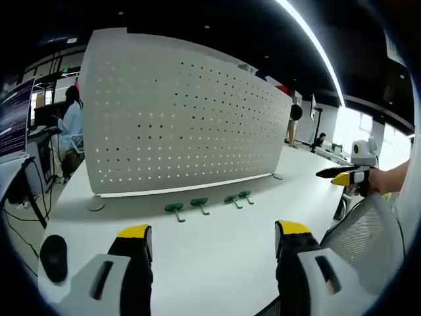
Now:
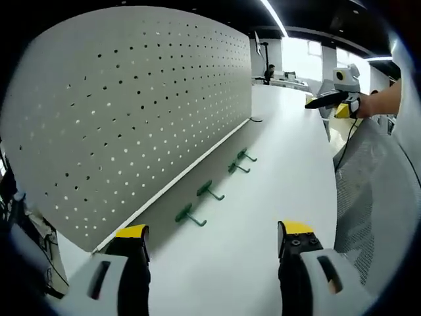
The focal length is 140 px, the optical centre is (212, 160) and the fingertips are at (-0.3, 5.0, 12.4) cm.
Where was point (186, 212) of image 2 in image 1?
[175, 208]
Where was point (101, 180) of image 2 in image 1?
[135, 155]
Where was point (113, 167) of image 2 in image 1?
[146, 153]
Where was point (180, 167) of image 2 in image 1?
[191, 182]
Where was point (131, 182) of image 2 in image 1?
[152, 170]
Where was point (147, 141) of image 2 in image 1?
[176, 150]
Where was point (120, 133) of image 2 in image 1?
[162, 136]
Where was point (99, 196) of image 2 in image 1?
[127, 164]
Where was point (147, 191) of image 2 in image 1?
[159, 182]
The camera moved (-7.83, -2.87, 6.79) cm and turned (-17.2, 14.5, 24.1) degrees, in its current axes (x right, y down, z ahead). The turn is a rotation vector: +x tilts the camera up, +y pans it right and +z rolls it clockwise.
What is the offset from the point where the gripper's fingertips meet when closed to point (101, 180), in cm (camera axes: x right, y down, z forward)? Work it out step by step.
Match in image 1: (135, 155)
Lens distortion: too large to triangulate
Depth ~ 16.2 cm
Right of the camera ~ -17.0 cm
Down from the camera ~ 3.0 cm
Offset = (right, down, depth) - fingertips = (-17.0, 3.0, 16.2) - (-0.3, 5.0, 12.4) = (-16.7, -2.0, 3.8) cm
Is that point where the fingertips would close? no
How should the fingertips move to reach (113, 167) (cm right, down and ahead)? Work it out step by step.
Match in image 1: (146, 153)
Lens distortion: too large to triangulate
Depth ~ 17.7 cm
Right of the camera ~ -15.4 cm
Down from the camera ~ 1.1 cm
Offset = (right, down, depth) - fingertips = (-15.4, 1.1, 17.7) - (-0.3, 5.0, 12.4) = (-15.1, -3.9, 5.3) cm
Is that point where the fingertips would close? no
